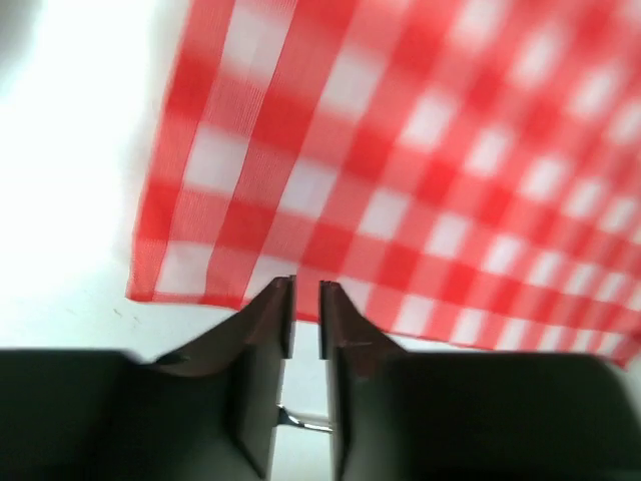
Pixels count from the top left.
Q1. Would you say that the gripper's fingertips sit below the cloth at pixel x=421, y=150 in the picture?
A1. Yes.

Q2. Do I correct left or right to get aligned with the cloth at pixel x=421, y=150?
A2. Right.

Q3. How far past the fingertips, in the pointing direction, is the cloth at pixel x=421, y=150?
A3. 128 millimeters.

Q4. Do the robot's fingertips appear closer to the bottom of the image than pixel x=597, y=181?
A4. Yes.

